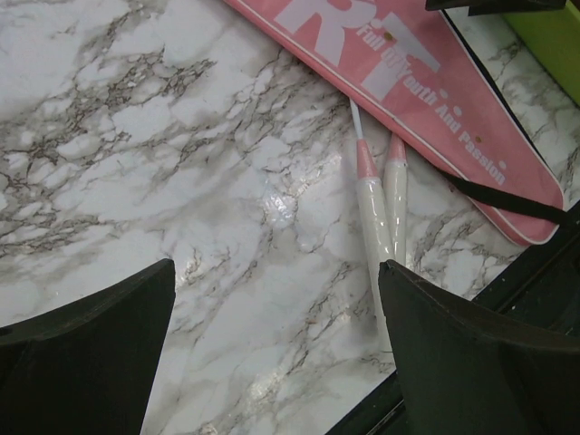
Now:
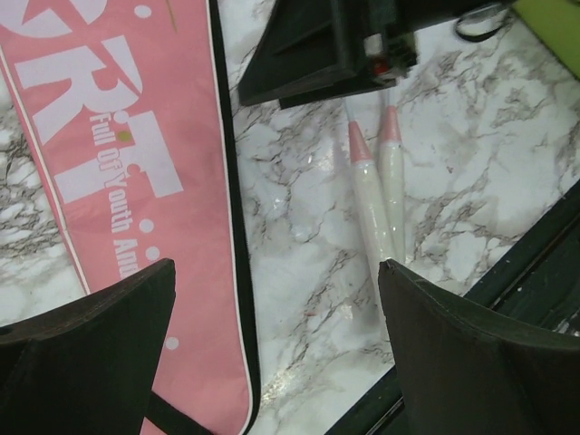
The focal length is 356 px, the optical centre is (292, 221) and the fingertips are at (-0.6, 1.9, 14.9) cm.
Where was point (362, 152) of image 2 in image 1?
[369, 169]
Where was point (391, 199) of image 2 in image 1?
[393, 215]
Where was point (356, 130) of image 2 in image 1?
[364, 147]
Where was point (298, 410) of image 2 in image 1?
[295, 415]
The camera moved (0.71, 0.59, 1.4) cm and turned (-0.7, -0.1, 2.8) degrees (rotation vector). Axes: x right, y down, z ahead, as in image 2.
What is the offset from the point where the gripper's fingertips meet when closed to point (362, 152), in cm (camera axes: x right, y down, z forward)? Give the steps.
In image 1: (369, 169)
Lens distortion: small
Without the rotation = (369, 169) rotated by (0.7, 0.1, -2.8) degrees = (367, 161)
Parallax in y = 161 - 152 = 9 px, too small to triangulate
Depth ~ 33.7 cm
Right of the camera = (x - centre x) * depth / focal length = (362 - 292) * 33.7 / 356 = 6.6 cm
Down from the camera = (y - centre y) * depth / focal length = (152 - 221) * 33.7 / 356 = -6.5 cm
Offset = (right, down, depth) - fingertips = (6.6, -6.5, 33.7) - (-0.6, 1.9, 14.9) = (7.2, -8.4, 18.8) cm
Between the fingers? no
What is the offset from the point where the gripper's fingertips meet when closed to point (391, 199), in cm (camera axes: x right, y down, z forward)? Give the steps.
In image 1: (393, 215)
Lens distortion: small
Without the rotation = (393, 215) rotated by (0.7, 0.1, -2.8) degrees = (393, 206)
Parallax in y = 206 - 199 = 7 px, too small to triangulate
Depth ~ 34.6 cm
Right of the camera = (x - centre x) * depth / focal length = (391 - 292) * 34.6 / 356 = 9.6 cm
Down from the camera = (y - centre y) * depth / focal length = (199 - 221) * 34.6 / 356 = -2.1 cm
Offset = (right, down, depth) - fingertips = (9.6, -2.1, 34.6) - (-0.6, 1.9, 14.9) = (10.2, -4.0, 19.7) cm
Between the fingers? no
